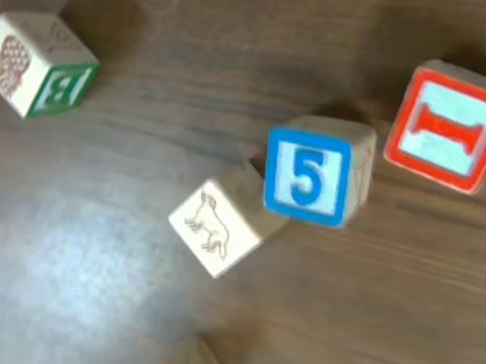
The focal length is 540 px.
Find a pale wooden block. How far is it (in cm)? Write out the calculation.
Position in the image: (221, 221)
Opposite edges: (202, 184), (253, 247)
Apparent span = √((253 − 202)² + (247 − 184)²) = 81 px
Actual span ≈ 3.0 cm
Depth = focal length × actual span / apparent span = 540 × 3.0 / 81 = 20.0 cm
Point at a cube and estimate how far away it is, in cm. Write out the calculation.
Position in the image: (38, 66)
Opposite edges: (1, 95), (70, 31)
Apparent span = √((70 − 1)² + (95 − 31)²) = 94 px
Actual span ≈ 4.0 cm
Depth = focal length × actual span / apparent span = 540 × 4.0 / 94 = 23.0 cm
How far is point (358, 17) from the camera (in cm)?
18.6
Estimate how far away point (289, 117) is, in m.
0.208
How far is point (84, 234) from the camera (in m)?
0.273
